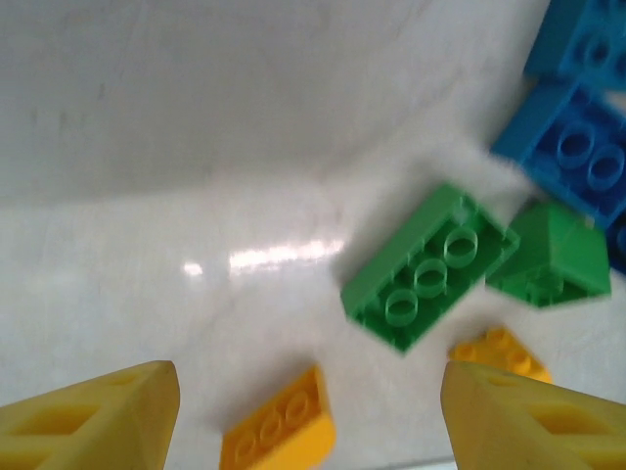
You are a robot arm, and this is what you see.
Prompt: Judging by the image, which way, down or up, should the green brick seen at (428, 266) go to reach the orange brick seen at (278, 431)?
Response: down

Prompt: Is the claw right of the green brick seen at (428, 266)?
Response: no

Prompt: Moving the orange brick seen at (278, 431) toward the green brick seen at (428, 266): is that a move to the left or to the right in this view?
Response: right

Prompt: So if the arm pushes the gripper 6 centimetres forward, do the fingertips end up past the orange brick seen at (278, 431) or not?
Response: yes

